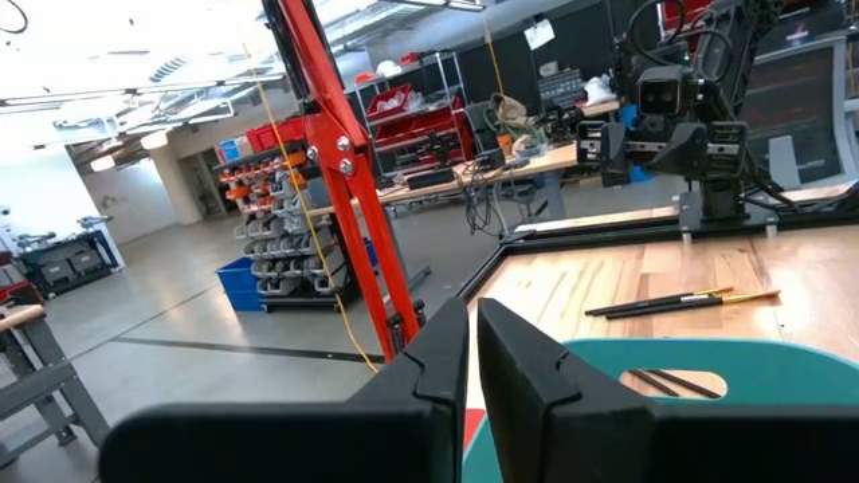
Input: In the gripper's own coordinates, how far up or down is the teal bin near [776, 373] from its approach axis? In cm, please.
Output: In the gripper's own frame, the vertical correction needed to align with the teal bin near [776, 373] is 9.8 centimeters down.
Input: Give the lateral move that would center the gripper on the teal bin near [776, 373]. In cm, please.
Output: Laterally, the teal bin near [776, 373] lies away from the gripper tips by 18.6 centimeters to the right.
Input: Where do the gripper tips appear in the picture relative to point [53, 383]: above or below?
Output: The gripper tips appear above point [53, 383] in the picture.
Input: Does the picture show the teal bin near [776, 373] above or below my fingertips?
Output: In the picture, the teal bin near [776, 373] is below the fingertips.
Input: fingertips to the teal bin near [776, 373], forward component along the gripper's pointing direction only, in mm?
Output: Measured along the approach axis, the fingertips are short of the teal bin near [776, 373] by 110 millimeters.
